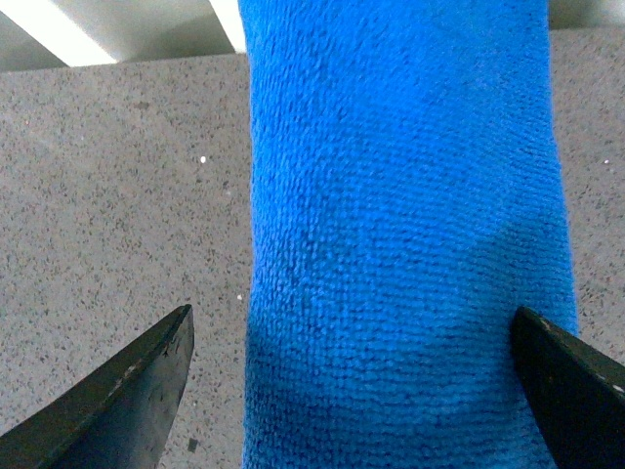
Prompt: Please report the distance between the lens and the spot at pixel (611, 346).
Options: 102 mm | 221 mm
Response: 221 mm

Prompt: I need to know: is the spot at pixel (330, 121) over 200 mm from the camera?
Options: No | Yes
Response: No

Prompt: Distance of the spot at pixel (611, 346) relative to the spot at pixel (330, 121)?
Options: 340 mm | 506 mm | 228 mm | 153 mm
Response: 228 mm

Prompt: Work out how much farther the spot at pixel (111, 233) lies from the camera than the spot at pixel (302, 203) does.
Options: 385 mm | 191 mm
Response: 191 mm

Prompt: Guess how far the spot at pixel (475, 225) is from the lens.
Options: 361 mm | 188 mm | 97 mm
Response: 97 mm

Prompt: Depth reading at the spot at pixel (398, 19)?
Options: 200 mm | 391 mm | 102 mm | 52 mm
Response: 102 mm

Prompt: what depth is the spot at pixel (394, 453) at
Options: 57 mm | 80 mm
Response: 80 mm

